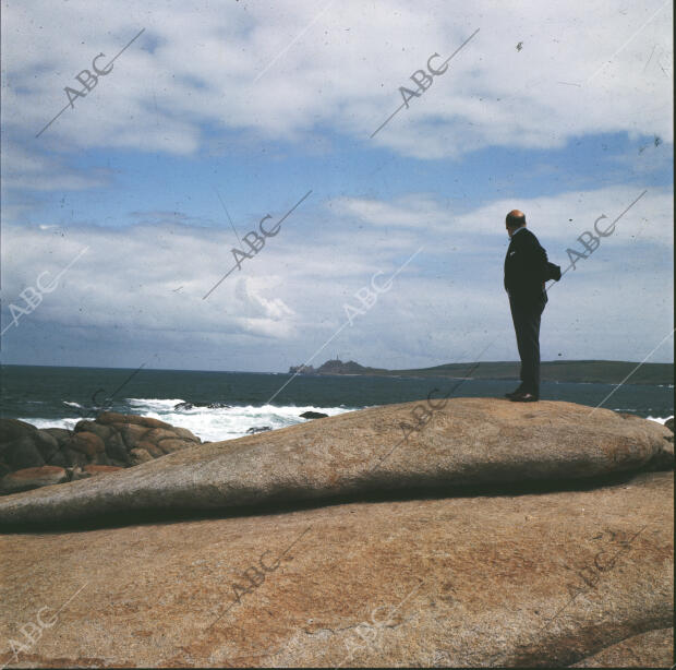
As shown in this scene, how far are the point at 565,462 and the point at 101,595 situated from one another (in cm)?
559

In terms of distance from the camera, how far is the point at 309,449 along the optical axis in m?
7.95

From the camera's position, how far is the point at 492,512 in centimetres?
689

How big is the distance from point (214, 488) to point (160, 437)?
16.8 m

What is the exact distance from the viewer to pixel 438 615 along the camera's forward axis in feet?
16.6

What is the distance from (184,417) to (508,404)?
34817mm

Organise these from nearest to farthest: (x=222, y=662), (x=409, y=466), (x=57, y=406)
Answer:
(x=222, y=662) < (x=409, y=466) < (x=57, y=406)

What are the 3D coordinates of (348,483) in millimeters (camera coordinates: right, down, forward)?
(132, 1895, 7672)

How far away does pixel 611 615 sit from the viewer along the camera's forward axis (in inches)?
201

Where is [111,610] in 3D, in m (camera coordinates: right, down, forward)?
(-2.09, 2.54, 5.55)

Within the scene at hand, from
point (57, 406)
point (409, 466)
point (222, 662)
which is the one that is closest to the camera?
point (222, 662)

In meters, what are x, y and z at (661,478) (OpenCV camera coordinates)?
(4.42, 1.96, 8.23)

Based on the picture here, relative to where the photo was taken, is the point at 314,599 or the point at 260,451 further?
the point at 260,451

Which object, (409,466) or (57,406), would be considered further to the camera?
(57,406)

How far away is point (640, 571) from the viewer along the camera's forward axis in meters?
5.45

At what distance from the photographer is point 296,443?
26.6ft

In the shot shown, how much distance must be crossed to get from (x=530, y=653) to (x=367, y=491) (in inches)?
127

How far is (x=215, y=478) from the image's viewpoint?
7824 millimetres

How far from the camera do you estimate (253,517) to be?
7.67 metres

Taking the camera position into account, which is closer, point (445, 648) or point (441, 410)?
point (445, 648)

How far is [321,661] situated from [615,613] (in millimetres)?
2517

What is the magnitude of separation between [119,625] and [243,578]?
3.73 ft

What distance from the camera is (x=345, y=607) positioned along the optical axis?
5223mm
